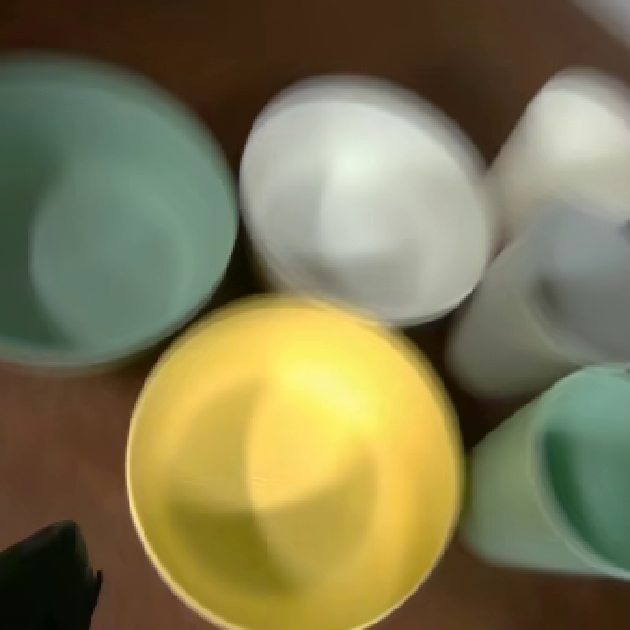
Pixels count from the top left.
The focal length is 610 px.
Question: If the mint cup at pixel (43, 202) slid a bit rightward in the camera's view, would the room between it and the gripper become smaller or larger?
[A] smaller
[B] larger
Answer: A

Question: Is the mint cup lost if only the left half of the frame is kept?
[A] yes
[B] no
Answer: B

